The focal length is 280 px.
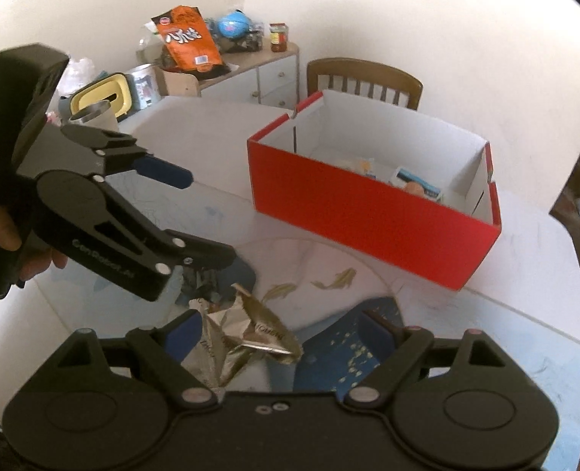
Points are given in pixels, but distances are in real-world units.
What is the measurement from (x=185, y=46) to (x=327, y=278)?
2.605 ft

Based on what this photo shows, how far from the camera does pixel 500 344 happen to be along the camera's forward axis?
0.793 feet

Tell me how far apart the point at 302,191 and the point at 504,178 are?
113.3 centimetres

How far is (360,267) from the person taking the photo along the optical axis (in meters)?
0.319

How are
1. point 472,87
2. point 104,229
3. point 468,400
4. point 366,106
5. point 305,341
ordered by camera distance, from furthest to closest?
point 472,87, point 366,106, point 305,341, point 104,229, point 468,400

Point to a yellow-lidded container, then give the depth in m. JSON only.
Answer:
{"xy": [101, 92], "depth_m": 0.560}

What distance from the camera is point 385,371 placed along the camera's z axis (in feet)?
0.213

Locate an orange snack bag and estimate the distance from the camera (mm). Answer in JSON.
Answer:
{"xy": [189, 44], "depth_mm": 659}

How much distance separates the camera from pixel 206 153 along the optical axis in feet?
1.626

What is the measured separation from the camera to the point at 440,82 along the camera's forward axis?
0.869m

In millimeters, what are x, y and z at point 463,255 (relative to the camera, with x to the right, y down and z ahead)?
(178, 18, 251)

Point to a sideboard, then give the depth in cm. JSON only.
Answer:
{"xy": [249, 74], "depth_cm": 88.2}

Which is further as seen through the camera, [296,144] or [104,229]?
[296,144]

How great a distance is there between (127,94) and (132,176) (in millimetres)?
370

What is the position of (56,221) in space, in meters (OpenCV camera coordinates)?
(-0.104, -0.008, 0.095)

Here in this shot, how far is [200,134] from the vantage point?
0.552 m

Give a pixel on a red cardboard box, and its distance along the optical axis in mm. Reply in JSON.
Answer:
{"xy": [363, 211], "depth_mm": 286}

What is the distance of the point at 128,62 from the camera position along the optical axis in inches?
28.60

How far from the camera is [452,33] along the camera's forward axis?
0.702 metres

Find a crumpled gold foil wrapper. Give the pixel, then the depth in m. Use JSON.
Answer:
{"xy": [242, 333], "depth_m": 0.218}

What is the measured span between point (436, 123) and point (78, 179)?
439mm

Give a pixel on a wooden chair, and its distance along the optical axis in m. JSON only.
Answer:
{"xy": [363, 78], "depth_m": 0.974}

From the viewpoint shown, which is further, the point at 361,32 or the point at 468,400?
the point at 361,32
